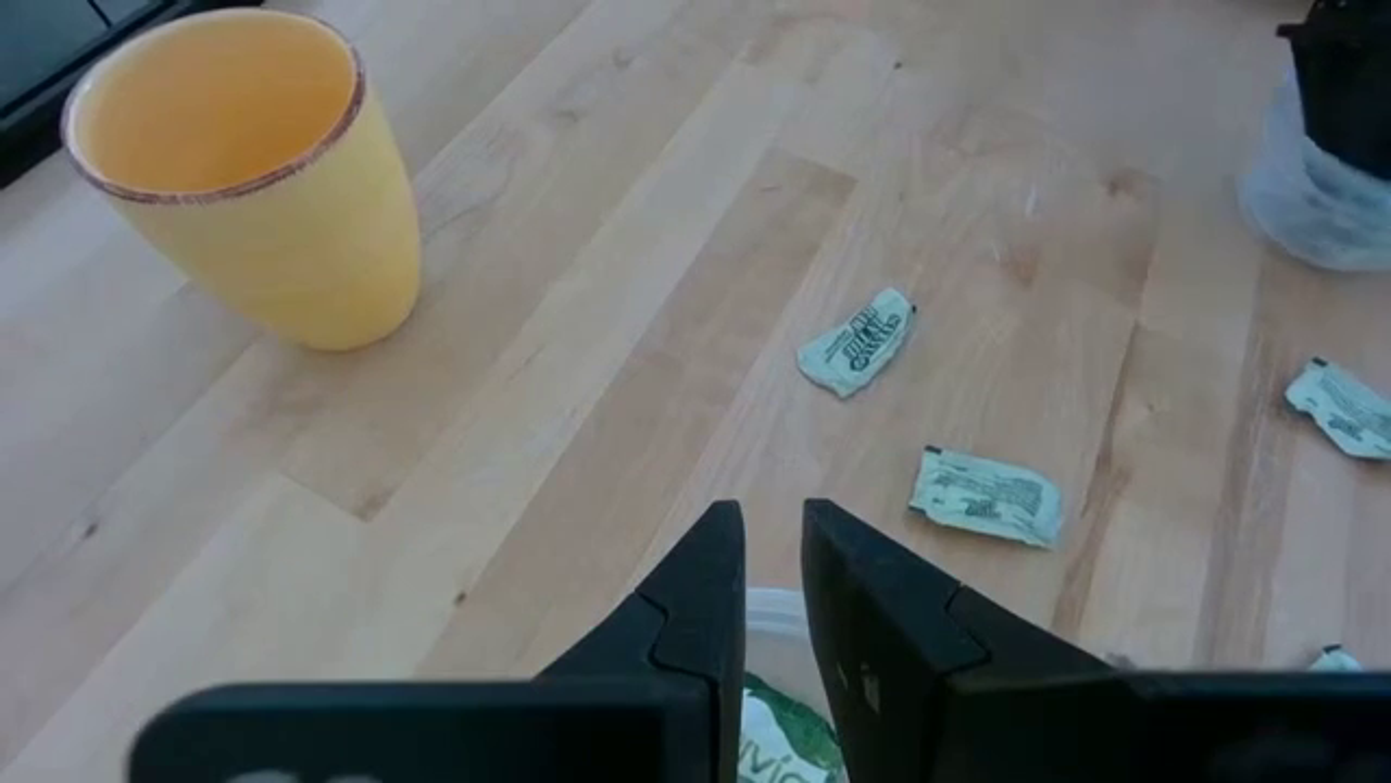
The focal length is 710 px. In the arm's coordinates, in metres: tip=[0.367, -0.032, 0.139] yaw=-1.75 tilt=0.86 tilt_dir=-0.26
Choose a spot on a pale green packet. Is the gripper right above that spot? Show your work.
Pale green packet: at (983, 496)
Where the gripper would land: (695, 665)
Error right in the image ≈ 0.106 m
Error up in the image ≈ 0.059 m
Image right, in the arm's axes = (cos(yaw), sin(yaw)) = (cos(-1.75), sin(-1.75)) = (-0.178, -0.984)
Image up, in the arm's axes = (-sin(yaw), cos(yaw)) = (0.984, -0.178)
Move = error right × image right + error up × image up = 0.106 × (-0.178, -0.984) + 0.059 × (0.984, -0.178) = (0.039, -0.115) m
Goal = tip + move = (0.367, -0.032) + (0.039, -0.115) = (0.406, -0.147) m
Length of the move = √(0.039² + (-0.115)²) = 0.121 m
Lined up (within 0.02 m)? 0.121 ≥ 0.02, so no
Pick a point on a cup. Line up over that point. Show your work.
Cup: at (229, 140)
Where the gripper would land: (695, 665)
Error right in the image ≈ -0.170 m
Error up in the image ≈ 0.162 m
Image right, in the arm's axes = (cos(yaw), sin(yaw)) = (cos(-1.75), sin(-1.75)) = (-0.178, -0.984)
Image up, in the arm's axes = (-sin(yaw), cos(yaw)) = (0.984, -0.178)
Move = error right × image right + error up × image up = -0.170 × (-0.178, -0.984) + 0.162 × (0.984, -0.178) = (0.190, 0.138) m
Goal = tip + move = (0.367, -0.032) + (0.190, 0.138) = (0.557, 0.106) m
Length of the move = √(0.190² + 0.138²) = 0.235 m
Lined up already (within 0.02 m)? 0.235 ≥ 0.02, so no
